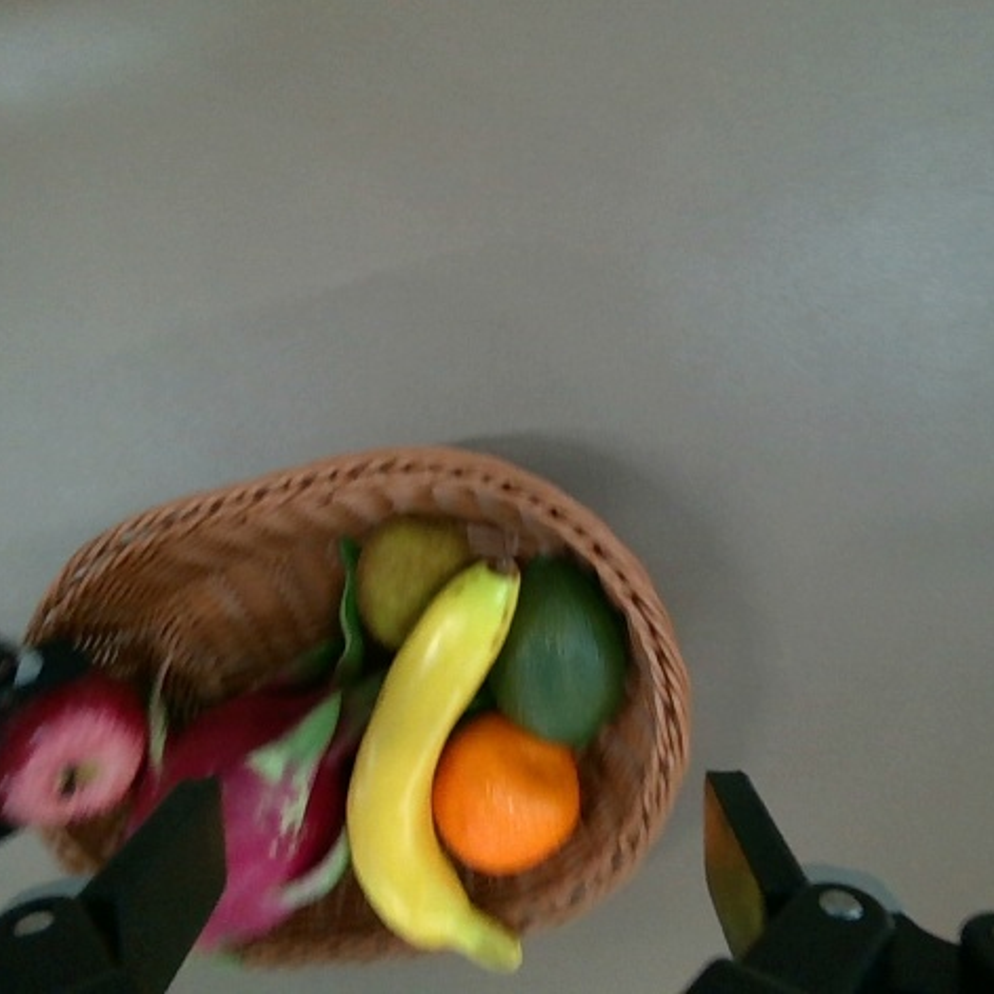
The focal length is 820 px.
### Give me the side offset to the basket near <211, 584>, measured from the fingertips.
15.4 cm to the left

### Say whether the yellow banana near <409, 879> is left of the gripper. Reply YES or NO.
YES

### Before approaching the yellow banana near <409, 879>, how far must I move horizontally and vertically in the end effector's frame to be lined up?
3.6 cm to the left, 13.5 cm down

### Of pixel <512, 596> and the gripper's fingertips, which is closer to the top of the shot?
pixel <512, 596>

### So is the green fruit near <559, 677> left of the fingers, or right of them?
right

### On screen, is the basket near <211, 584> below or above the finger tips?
above

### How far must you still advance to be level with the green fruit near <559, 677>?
about 19.0 cm

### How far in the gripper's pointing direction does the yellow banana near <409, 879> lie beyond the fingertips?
about 18.3 cm

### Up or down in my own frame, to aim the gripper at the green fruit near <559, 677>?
down

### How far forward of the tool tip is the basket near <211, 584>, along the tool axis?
about 28.0 cm

